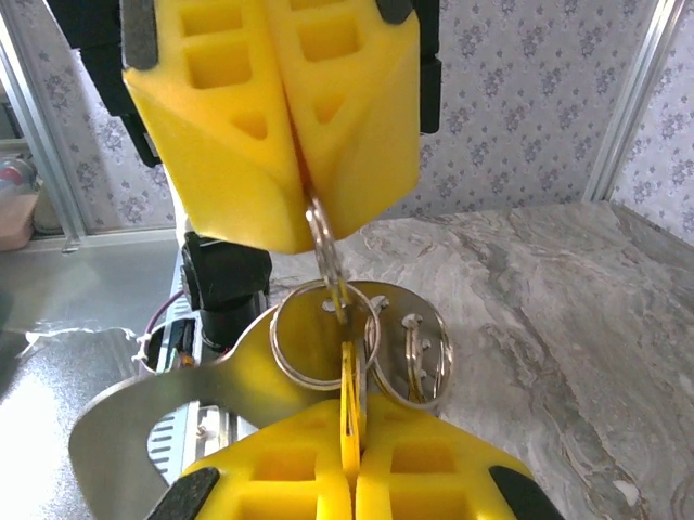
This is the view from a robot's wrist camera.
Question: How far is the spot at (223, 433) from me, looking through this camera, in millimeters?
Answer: 409 millimeters

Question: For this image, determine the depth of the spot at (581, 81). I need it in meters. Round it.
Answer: 0.78 meters

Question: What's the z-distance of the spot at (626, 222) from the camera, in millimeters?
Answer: 791 millimeters

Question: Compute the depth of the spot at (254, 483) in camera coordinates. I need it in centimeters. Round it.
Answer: 6 centimeters

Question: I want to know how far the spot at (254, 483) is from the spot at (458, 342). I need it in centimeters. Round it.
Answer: 49 centimeters

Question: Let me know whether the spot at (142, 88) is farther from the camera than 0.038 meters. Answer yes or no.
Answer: yes

